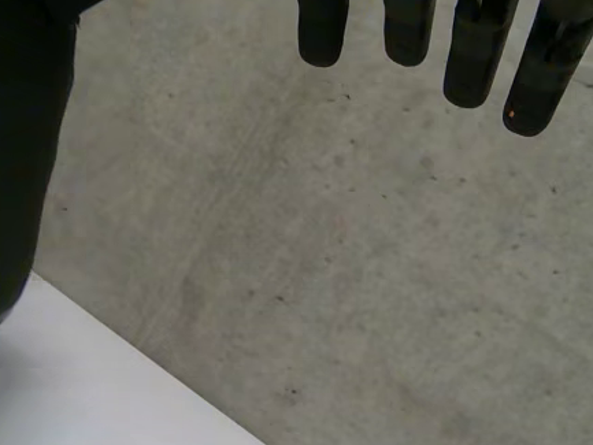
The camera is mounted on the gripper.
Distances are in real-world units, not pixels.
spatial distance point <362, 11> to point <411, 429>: 510 mm
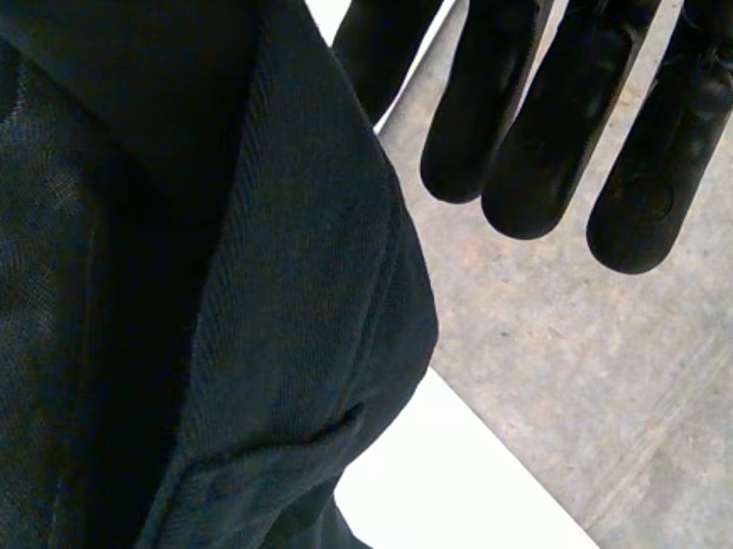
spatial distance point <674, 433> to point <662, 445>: 17 mm
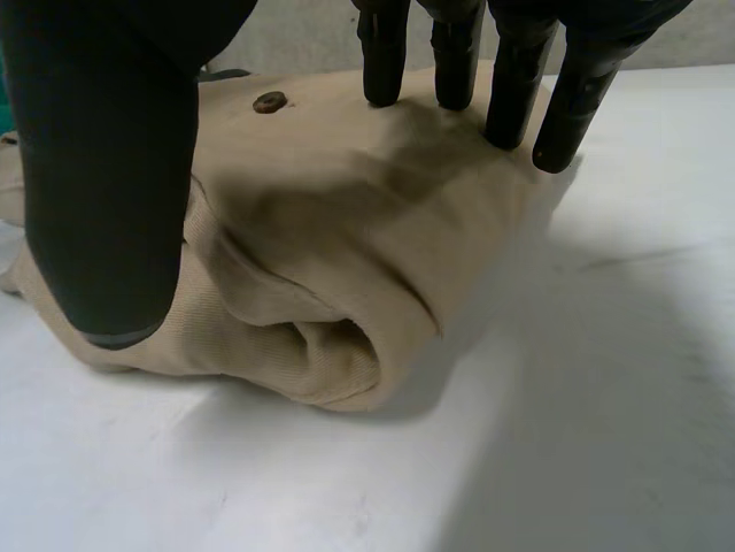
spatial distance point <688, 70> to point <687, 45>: 60 mm
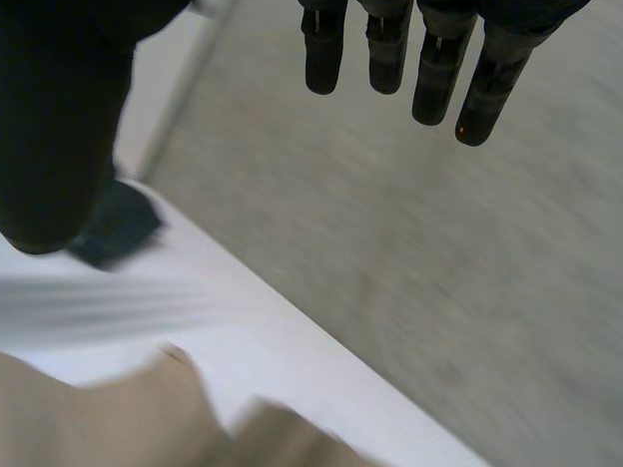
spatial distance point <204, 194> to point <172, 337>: 477 mm
